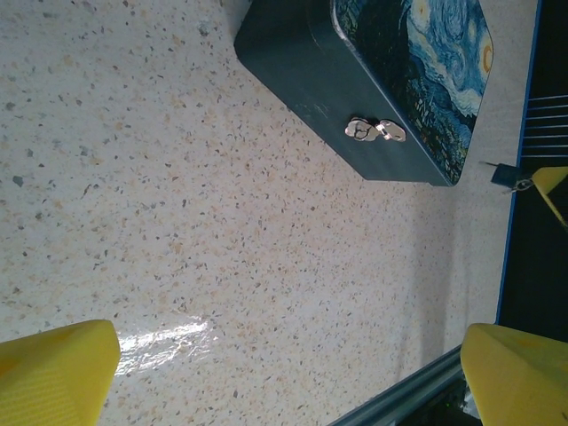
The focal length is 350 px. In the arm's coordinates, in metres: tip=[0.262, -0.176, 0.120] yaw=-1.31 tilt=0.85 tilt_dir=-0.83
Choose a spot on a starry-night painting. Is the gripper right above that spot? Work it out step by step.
Starry-night painting: pixel (427, 49)
Where the gripper would land: (132, 263)
Gap right in the image ≈ 0.145 m
Gap up in the image ≈ 0.118 m
Image right, in the arm's axes = (cos(yaw), sin(yaw)) = (cos(-1.31), sin(-1.31)) = (0.258, -0.966)
Image up, in the arm's axes = (-sin(yaw), cos(yaw)) = (0.966, 0.258)
Move = gap right · image right + gap up · image up = 0.145 · (0.258, -0.966) + 0.118 · (0.966, 0.258) = (0.151, -0.110) m
Goal = tip + move = (0.262, -0.176) + (0.151, -0.110) = (0.413, -0.286) m
Length of the move = √(0.151² + (-0.110)²) = 0.187 m
Lined up (within 0.02 m)? 0.187 ≥ 0.02, so no
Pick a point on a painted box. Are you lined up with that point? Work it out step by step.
Painted box: pixel (405, 62)
Where the gripper would land: (132, 263)
Gap right in the image ≈ 0.120 m
Gap up in the image ≈ 0.105 m
Image right, in the arm's axes = (cos(yaw), sin(yaw)) = (cos(-1.31), sin(-1.31)) = (0.258, -0.966)
Image up, in the arm's axes = (-sin(yaw), cos(yaw)) = (0.966, 0.258)
Move = gap right · image right + gap up · image up = 0.120 · (0.258, -0.966) + 0.105 · (0.966, 0.258) = (0.132, -0.089) m
Goal = tip + move = (0.262, -0.176) + (0.132, -0.089) = (0.394, -0.265) m
Length of the move = √(0.132² + (-0.089)²) = 0.159 m
Lined up (within 0.02 m)? 0.159 ≥ 0.02, so no
